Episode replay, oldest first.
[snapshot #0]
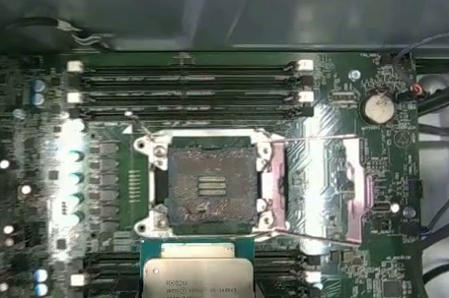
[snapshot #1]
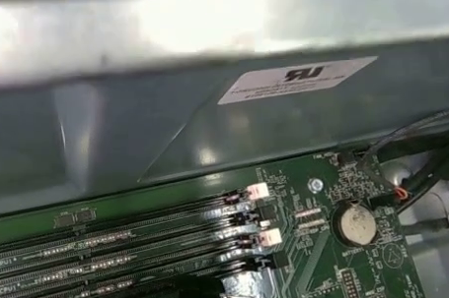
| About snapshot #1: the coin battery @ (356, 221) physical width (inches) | 0.9 |
